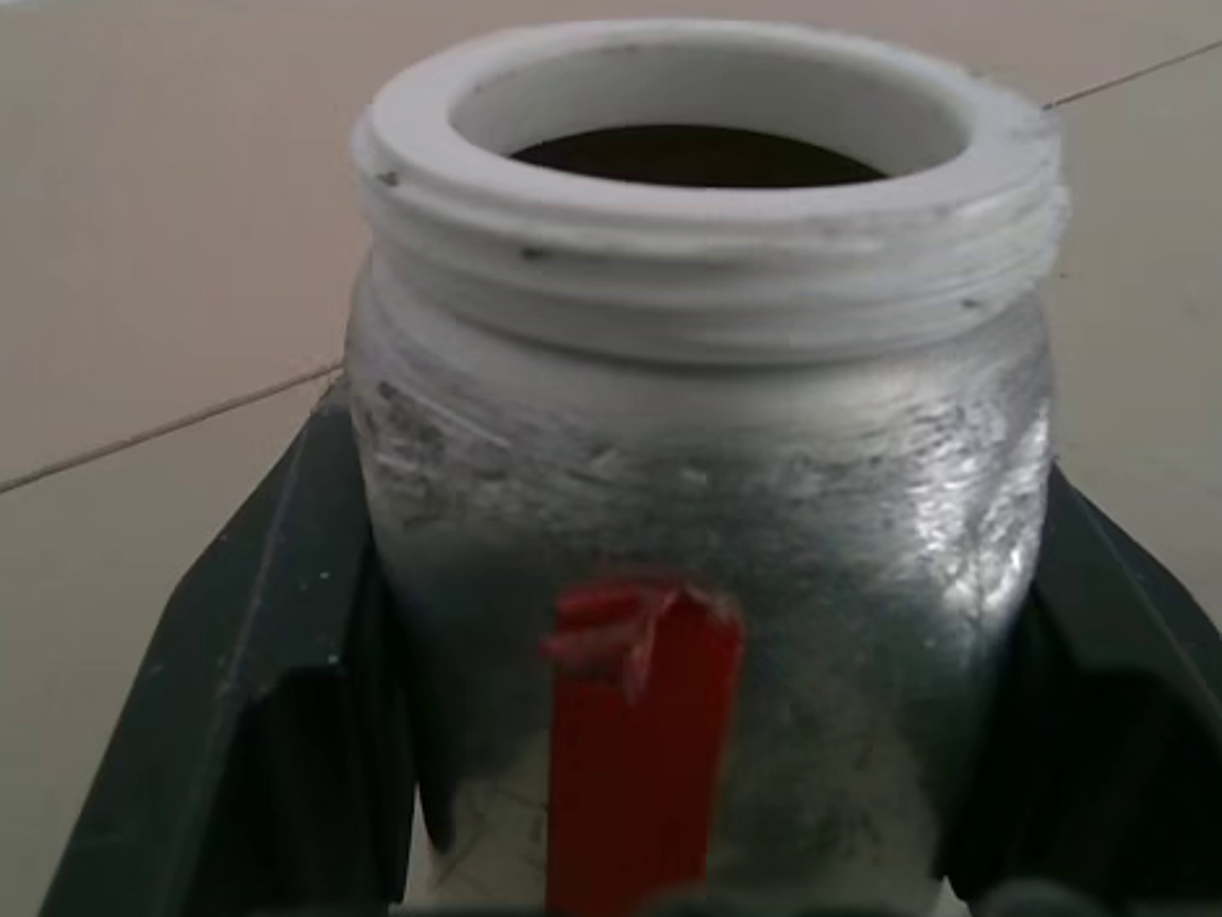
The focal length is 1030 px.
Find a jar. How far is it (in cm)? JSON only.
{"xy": [756, 384], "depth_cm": 5.4}
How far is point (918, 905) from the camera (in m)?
0.07
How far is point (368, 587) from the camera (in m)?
0.06
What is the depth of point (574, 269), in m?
0.05
